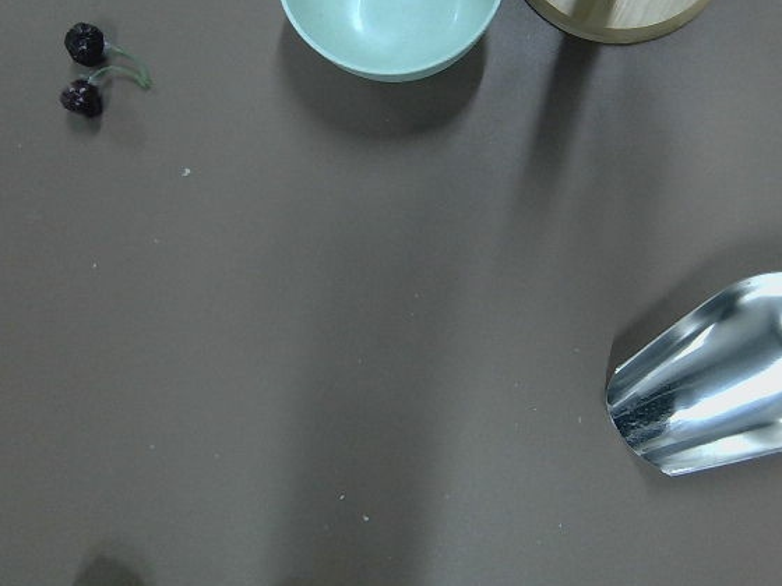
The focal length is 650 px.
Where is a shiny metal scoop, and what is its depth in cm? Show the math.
Position in the image: (771, 367)
Edge pixels: (734, 284), (776, 450)
Size in pixels = sqrt((776 - 734)^2 + (450 - 284)^2) = 171 px
True size: about 9.9 cm
Distance = focal length * true size / size in pixels = 650 * 9.9 / 171 = 37.6 cm
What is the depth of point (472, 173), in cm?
41.4
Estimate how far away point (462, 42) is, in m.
0.393
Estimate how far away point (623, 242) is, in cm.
40.7
